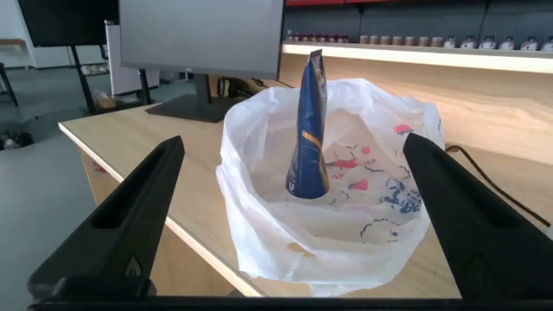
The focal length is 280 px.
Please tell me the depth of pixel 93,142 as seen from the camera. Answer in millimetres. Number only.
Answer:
592
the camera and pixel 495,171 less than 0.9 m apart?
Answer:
Yes.
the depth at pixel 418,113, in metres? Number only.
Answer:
0.395
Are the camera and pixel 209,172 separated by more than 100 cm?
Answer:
No.
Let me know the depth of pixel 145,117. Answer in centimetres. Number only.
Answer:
74.4
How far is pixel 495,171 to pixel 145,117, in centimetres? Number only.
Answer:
77.6
